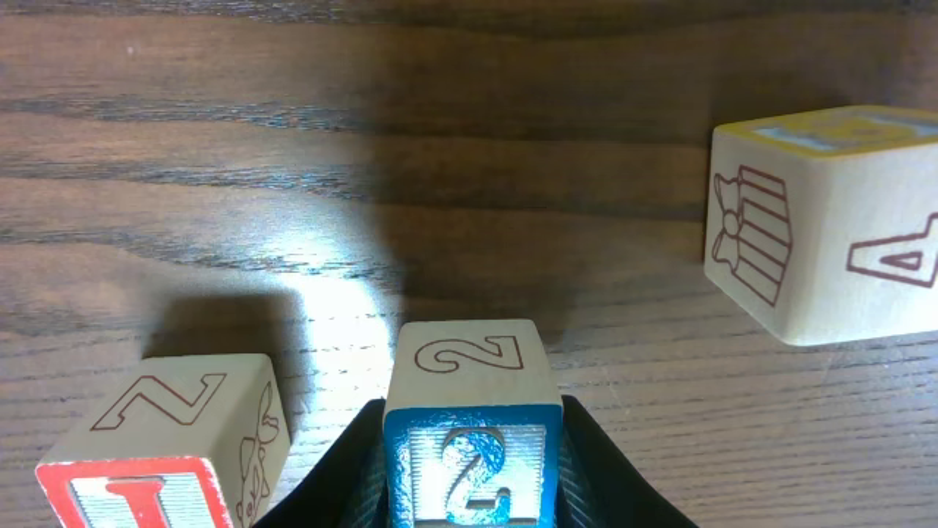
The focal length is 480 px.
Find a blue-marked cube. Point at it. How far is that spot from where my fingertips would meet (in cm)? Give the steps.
Where the fingertips would meet: at (463, 436), depth ≈ 9.5 cm
Blue-marked cube: at (474, 409), depth ≈ 7.5 cm
Forward = object depth − fingertip depth = 7.5 − 9.5 = -2.0 cm
Right of the fingertips ≈ 0.2 cm
Down from the fingertips ≈ -1.1 cm
Total distance = √(forward² + right² + down²) = √((-2.0)² + 0.2² + (-1.1)²) = 2.3 cm
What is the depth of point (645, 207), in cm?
9.4
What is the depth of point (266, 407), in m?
0.100
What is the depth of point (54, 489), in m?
0.079
